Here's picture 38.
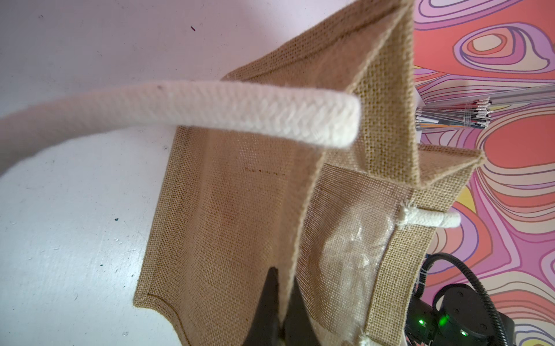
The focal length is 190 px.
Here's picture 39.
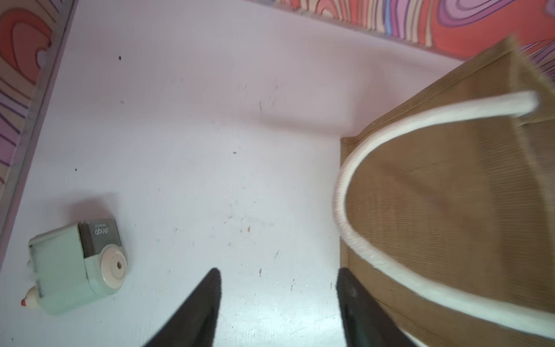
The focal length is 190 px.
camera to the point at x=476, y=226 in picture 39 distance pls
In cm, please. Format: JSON {"answer_cm": 16.1}
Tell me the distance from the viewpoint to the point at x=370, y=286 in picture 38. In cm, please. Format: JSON {"answer_cm": 19.2}
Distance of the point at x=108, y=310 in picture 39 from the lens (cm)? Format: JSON {"answer_cm": 25.5}
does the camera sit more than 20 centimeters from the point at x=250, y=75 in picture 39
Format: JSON {"answer": true}
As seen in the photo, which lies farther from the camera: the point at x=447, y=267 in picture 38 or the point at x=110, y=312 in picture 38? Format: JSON {"answer": "point at x=447, y=267 in picture 38"}
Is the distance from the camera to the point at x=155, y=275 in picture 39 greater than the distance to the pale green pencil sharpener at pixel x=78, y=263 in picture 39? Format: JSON {"answer": true}
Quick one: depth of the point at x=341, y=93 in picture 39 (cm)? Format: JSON {"answer_cm": 38.2}
